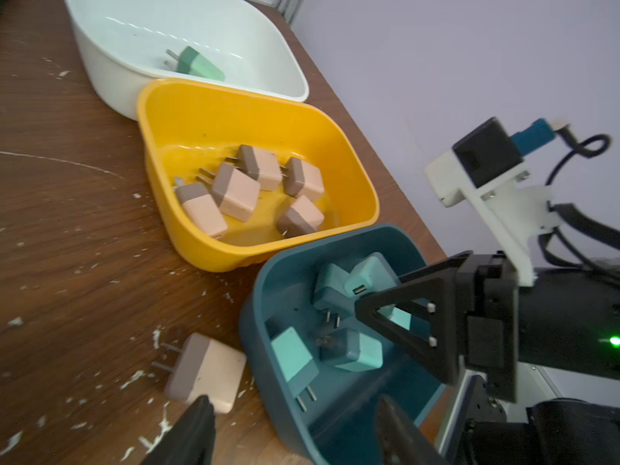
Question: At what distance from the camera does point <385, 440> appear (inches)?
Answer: 3.0 inches

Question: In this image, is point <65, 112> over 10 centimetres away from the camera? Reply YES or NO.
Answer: YES

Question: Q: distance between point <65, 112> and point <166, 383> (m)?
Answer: 0.236 metres

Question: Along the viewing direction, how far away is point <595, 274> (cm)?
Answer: 15.4 centimetres

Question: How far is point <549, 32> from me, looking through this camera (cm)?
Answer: 41.5 centimetres

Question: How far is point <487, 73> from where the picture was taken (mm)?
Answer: 464 millimetres

